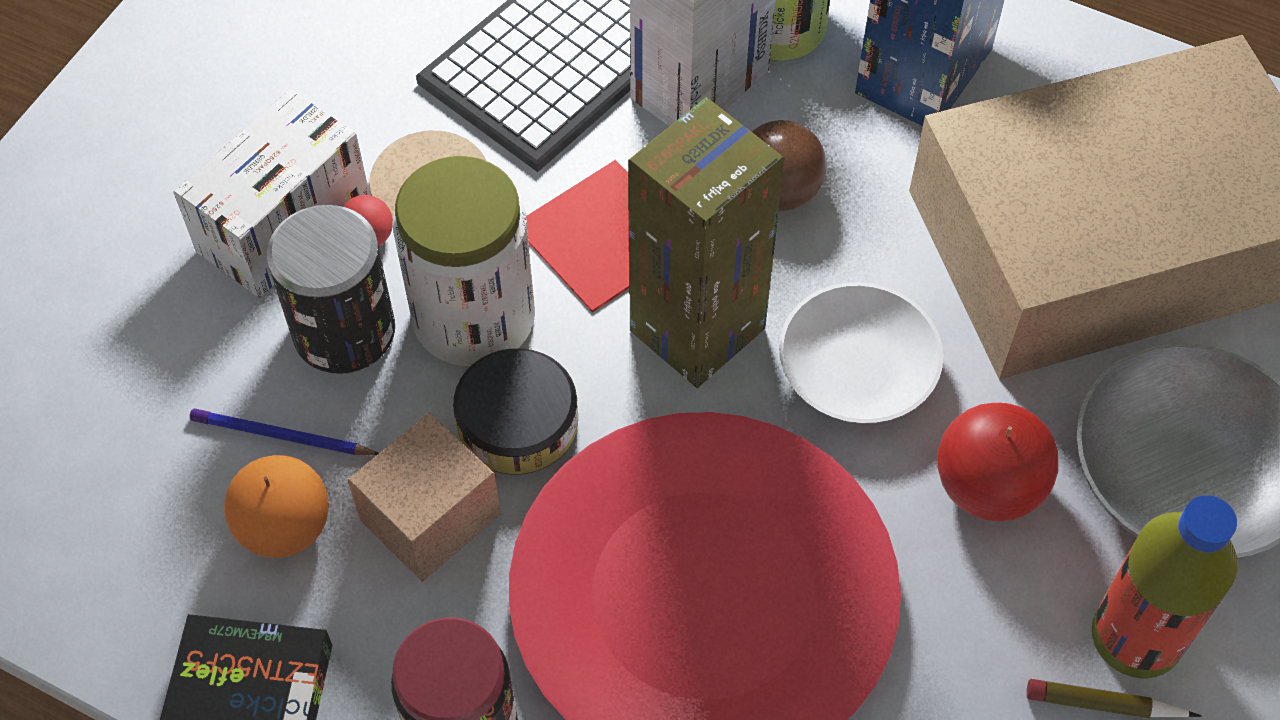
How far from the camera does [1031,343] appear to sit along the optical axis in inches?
49.03

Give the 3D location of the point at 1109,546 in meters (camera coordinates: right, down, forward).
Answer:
(0.316, 0.125, 1.213)

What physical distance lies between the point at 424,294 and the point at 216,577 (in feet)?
0.768

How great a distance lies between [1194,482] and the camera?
1233mm

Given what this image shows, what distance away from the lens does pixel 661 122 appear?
1397 mm

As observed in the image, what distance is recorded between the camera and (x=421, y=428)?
118.8 cm

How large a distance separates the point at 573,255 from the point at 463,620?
0.354 m

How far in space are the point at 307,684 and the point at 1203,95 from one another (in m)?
0.745

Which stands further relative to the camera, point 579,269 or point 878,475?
point 579,269

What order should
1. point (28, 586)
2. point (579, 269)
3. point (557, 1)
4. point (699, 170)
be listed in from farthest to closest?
1. point (557, 1)
2. point (579, 269)
3. point (28, 586)
4. point (699, 170)

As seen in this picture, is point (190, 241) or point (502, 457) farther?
point (190, 241)

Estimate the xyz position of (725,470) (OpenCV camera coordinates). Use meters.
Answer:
(0.058, 0.076, 1.233)

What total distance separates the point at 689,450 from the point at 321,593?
0.870 ft

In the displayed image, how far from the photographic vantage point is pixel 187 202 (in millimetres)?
1266

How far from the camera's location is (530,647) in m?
1.158

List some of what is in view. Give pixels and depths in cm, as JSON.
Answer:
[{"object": "box", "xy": [1108, 203], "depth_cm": 124.4}]

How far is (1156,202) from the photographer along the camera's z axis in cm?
124.4

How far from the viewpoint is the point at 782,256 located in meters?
1.333
